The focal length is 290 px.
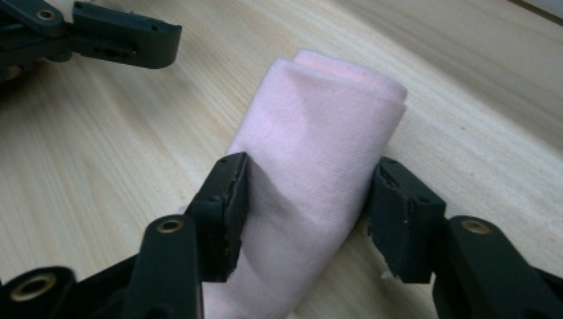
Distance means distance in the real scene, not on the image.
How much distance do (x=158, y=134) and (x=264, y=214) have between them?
8.6 cm

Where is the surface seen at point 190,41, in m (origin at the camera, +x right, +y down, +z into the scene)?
(-0.051, -0.066, 0.161)

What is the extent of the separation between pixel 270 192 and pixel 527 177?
0.089 meters

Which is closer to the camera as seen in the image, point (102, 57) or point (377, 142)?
point (377, 142)

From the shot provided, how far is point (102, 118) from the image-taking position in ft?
0.524

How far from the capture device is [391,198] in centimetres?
7.5

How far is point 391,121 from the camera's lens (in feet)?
0.275

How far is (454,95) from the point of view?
0.374ft

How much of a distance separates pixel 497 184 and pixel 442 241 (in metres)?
0.055

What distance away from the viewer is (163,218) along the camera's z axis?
67 mm

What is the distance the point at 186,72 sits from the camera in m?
0.155

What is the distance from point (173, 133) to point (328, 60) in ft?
0.297

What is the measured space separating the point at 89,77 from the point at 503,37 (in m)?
0.213

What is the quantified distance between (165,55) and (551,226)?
160 mm

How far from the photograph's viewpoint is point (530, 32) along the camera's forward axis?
0.373 feet

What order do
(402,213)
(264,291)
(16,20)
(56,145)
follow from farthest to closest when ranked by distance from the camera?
(56,145) > (16,20) > (264,291) > (402,213)

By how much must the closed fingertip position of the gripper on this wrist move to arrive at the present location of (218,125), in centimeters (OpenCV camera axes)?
(-3.9, -2.3, 2.6)

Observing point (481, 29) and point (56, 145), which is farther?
point (56, 145)

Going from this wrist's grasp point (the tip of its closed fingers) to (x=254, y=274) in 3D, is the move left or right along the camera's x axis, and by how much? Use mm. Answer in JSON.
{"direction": "left", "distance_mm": 17}

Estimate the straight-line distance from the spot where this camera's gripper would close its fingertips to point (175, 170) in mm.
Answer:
64

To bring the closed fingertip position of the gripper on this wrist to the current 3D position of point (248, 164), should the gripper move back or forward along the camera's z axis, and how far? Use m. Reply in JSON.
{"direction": "back", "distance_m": 0.019}

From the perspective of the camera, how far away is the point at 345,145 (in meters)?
0.089

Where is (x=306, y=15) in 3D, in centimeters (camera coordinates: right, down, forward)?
(1.3, -7.3, 14.5)

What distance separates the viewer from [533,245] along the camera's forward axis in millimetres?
93

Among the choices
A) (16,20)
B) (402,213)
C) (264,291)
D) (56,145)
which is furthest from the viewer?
(56,145)

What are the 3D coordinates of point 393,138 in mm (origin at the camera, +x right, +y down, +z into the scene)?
(45, -8, 115)

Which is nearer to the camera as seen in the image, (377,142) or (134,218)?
(377,142)
